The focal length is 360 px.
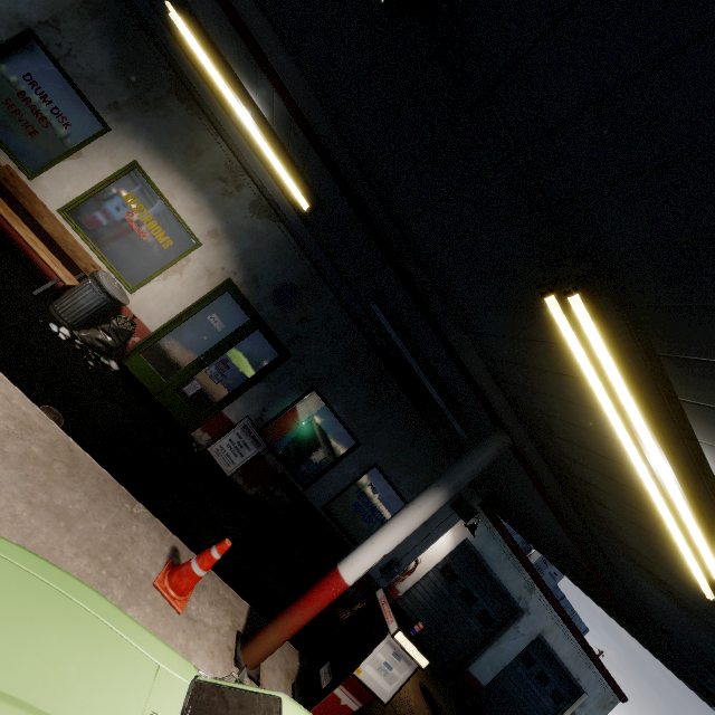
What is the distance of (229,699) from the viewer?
2.12 metres

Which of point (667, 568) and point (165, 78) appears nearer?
point (667, 568)

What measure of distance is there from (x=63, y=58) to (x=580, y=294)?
28.0ft

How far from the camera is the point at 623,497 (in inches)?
133

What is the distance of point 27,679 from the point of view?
5.06 ft

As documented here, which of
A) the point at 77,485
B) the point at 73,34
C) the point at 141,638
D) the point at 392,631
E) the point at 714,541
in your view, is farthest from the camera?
the point at 73,34

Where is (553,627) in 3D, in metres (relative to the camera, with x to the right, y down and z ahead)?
(6.22, 8.56, 11.34)

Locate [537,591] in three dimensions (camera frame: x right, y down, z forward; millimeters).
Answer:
(5548, 7196, 10992)

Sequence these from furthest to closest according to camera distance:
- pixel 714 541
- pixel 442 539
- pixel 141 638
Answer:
pixel 442 539, pixel 714 541, pixel 141 638

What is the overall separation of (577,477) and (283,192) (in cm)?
642

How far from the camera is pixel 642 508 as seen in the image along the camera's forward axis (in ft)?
10.5

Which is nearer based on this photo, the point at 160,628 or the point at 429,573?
the point at 160,628

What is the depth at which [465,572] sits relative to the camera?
34.3 ft

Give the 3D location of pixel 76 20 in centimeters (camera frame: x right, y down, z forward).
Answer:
(-459, -551, 584)

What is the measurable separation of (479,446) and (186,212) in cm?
637

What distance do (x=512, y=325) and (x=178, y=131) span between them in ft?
22.2

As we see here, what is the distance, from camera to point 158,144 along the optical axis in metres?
6.34

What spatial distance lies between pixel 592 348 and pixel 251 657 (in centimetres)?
451

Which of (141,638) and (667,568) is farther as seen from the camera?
(667,568)

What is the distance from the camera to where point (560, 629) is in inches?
450

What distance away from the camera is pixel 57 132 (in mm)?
6020

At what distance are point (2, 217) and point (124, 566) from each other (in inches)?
221

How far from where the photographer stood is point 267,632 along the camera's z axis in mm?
3928
